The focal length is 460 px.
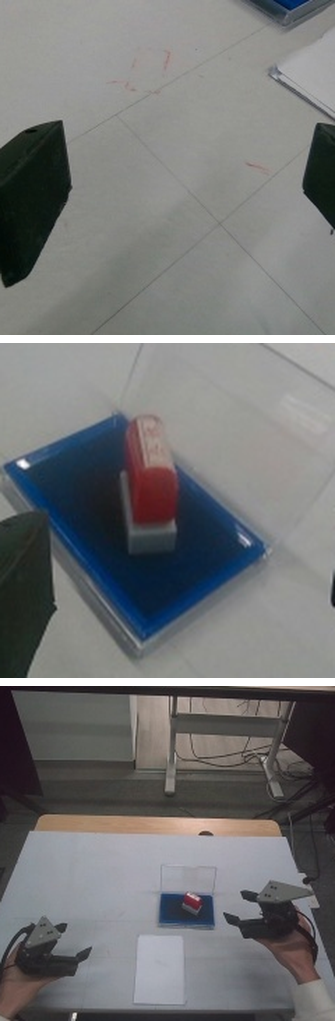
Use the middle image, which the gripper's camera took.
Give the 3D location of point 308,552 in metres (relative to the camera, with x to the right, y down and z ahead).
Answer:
(0.079, 0.024, 0.260)

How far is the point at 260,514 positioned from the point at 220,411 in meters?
0.064

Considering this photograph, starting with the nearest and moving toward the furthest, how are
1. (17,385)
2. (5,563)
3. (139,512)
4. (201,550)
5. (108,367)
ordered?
(5,563)
(139,512)
(201,550)
(17,385)
(108,367)

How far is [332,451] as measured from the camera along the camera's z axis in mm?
220

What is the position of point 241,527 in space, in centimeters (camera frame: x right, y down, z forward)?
(3.9, 0.9, 24.6)

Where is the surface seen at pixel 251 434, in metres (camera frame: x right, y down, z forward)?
(0.046, -0.042, 0.255)

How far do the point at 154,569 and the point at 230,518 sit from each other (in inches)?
2.06

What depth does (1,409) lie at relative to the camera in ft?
1.038

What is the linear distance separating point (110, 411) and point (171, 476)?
0.471 ft

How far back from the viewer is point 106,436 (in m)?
0.284

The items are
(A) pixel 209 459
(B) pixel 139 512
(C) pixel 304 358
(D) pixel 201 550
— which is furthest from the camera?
(C) pixel 304 358

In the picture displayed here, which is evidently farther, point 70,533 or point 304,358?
point 304,358

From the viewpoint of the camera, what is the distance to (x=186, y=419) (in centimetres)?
28.3

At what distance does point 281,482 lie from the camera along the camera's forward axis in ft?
0.824

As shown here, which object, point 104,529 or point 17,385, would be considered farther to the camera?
point 17,385

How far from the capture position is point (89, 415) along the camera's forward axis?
0.318 meters

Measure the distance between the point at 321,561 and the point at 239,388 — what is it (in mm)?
105

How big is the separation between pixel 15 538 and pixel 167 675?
0.145 meters

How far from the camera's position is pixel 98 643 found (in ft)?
0.706

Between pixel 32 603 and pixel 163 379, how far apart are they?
0.220 metres

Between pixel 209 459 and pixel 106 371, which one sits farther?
pixel 106 371

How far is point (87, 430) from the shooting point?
11.16 inches

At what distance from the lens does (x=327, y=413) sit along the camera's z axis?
8.42 inches
